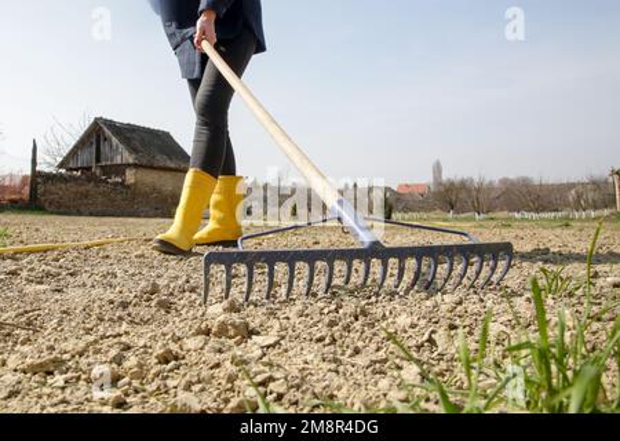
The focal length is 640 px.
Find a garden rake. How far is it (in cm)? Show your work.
Pixel: (368, 251)
Endpoints: (203, 47), (500, 281)
Span in pixels = sqrt((500 - 203)^2 + (281 - 47)^2) = 378 px
True span ≈ 90.3 cm
Depth = focal length * true span / span in pixels = 640 * 90.3 / 378 = 152.9 cm
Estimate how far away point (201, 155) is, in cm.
214.7
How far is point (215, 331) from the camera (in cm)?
131.2
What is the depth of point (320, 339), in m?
1.283
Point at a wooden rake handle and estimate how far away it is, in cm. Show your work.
Pixel: (298, 156)
Endpoints: (204, 40), (372, 244)
Span in pixels = sqrt((372 - 204)^2 + (244 - 40)^2) = 264 px
True span ≈ 68.5 cm
Depth = focal length * true span / span in pixels = 640 * 68.5 / 264 = 166.1 cm
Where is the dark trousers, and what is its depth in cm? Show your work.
Pixel: (218, 108)
Endpoints: (205, 171), (245, 29)
Span in pixels = sqrt((245 - 205)^2 + (171 - 29)^2) = 148 px
True span ≈ 49.7 cm
Depth = focal length * true span / span in pixels = 640 * 49.7 / 148 = 214.9 cm
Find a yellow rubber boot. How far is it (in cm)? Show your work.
Pixel: (188, 214)
Endpoints: (170, 252), (205, 174)
Span in pixels = sqrt((205 - 170)^2 + (252 - 174)^2) = 85 px
True span ≈ 28.4 cm
Depth = focal length * true span / span in pixels = 640 * 28.4 / 85 = 213.8 cm
